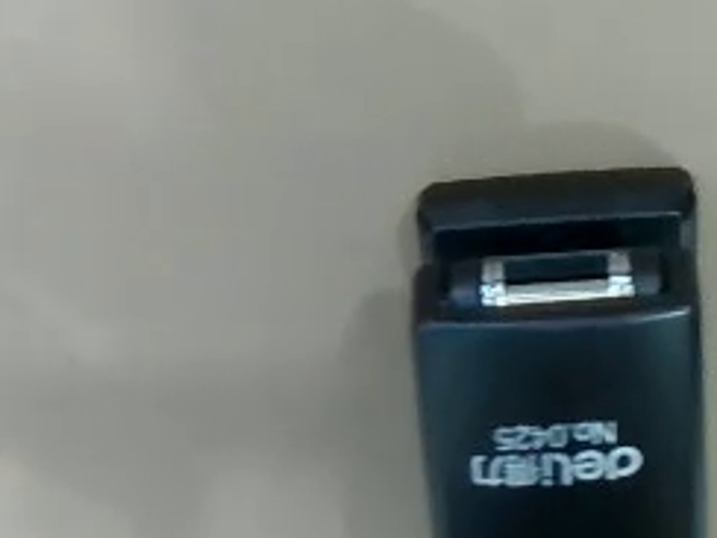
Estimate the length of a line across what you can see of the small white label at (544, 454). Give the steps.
True size ~ 1.6 cm
Opposite edges: (470, 458), (638, 451)
Apparent size = sqrt((638 - 470)**2 + (458 - 451)**2) = 168 px
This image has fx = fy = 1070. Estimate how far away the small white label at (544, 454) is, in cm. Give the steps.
Depth = focal length * true size / apparent size = 1070 * 1.6 / 168 = 10.2 cm
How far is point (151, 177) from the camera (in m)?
0.128
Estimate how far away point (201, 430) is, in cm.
14.9
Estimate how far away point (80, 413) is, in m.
0.148
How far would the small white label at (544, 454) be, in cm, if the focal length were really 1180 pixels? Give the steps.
Depth = focal length * true size / apparent size = 1180 * 1.6 / 168 = 11.2 cm
